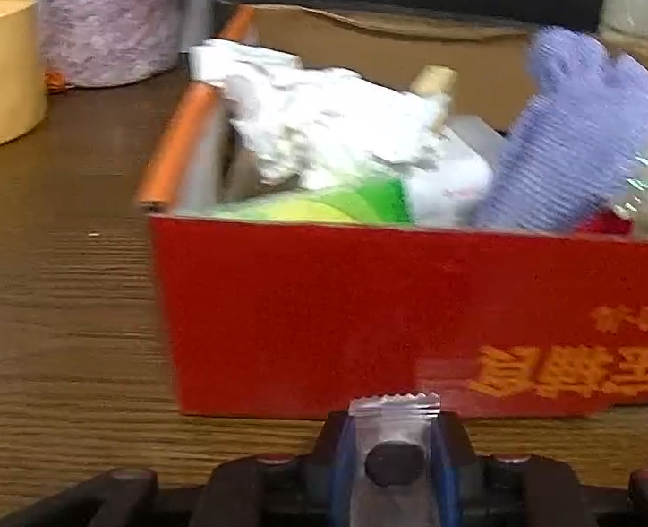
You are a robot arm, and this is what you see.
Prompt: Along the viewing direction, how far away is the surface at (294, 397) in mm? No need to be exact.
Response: Approximately 192 millimetres

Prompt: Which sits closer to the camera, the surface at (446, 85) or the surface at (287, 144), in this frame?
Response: The surface at (287, 144)

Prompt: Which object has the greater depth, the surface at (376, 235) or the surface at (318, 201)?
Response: The surface at (318, 201)

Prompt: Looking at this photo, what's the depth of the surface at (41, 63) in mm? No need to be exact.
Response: Approximately 374 millimetres

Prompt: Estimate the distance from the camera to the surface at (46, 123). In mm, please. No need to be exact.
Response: Approximately 387 millimetres

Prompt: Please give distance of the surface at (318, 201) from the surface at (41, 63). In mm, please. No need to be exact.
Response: Approximately 259 millimetres

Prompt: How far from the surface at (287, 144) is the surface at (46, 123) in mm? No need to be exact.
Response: Approximately 231 millimetres

